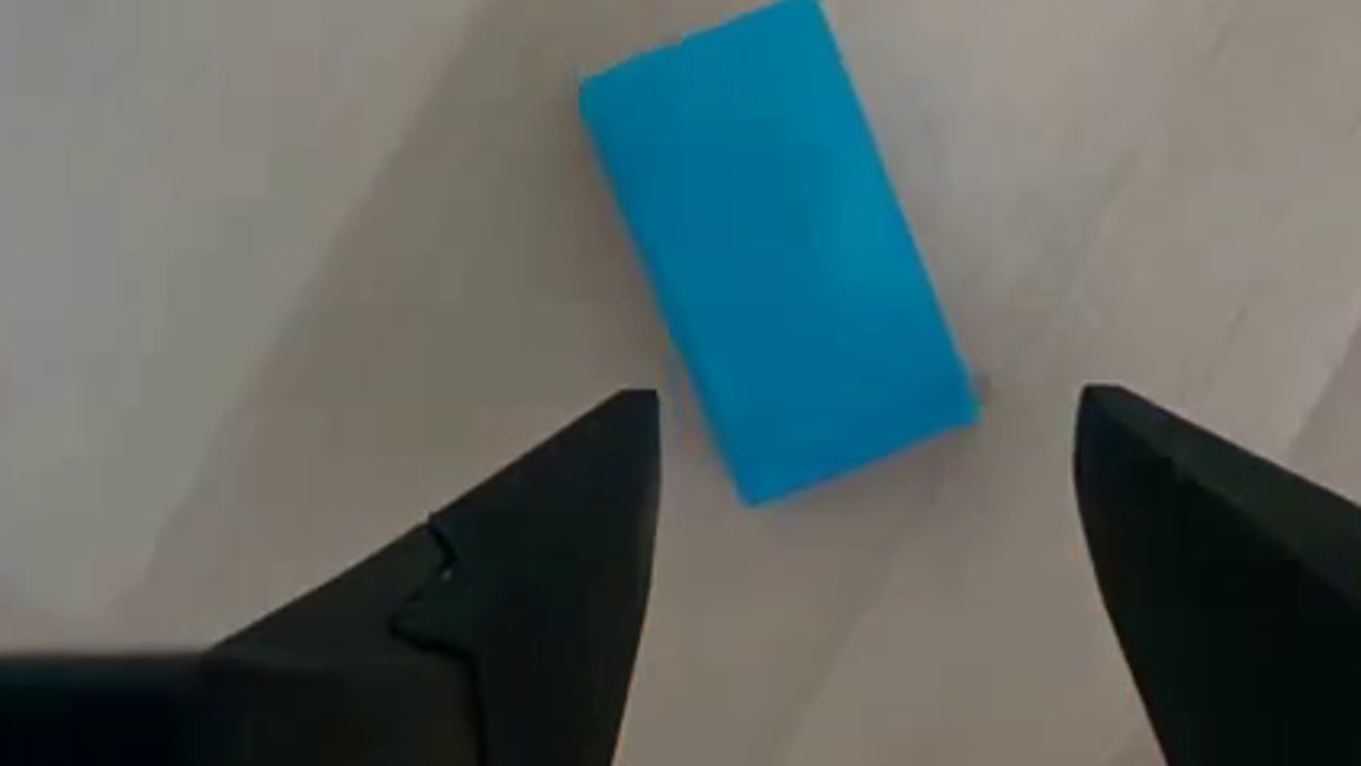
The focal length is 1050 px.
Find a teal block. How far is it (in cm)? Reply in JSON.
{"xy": [780, 246], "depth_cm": 14.0}
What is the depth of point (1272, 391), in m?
0.164
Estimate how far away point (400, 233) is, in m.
0.150
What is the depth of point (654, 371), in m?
0.154
